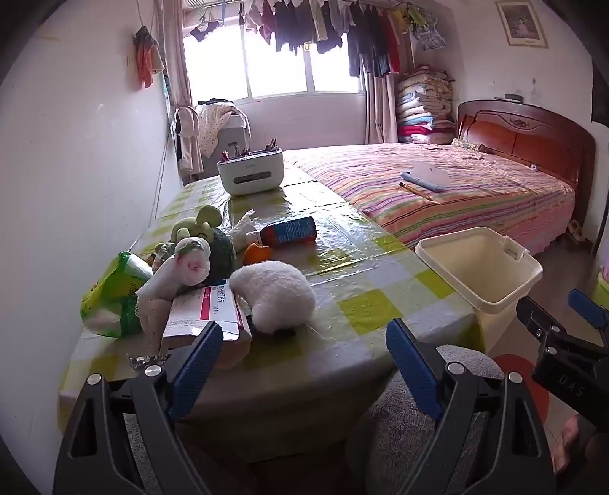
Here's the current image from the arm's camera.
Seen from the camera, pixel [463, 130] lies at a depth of 1852 millimetres.
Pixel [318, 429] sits 194 millimetres from the camera.
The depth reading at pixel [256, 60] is 2000 millimetres.
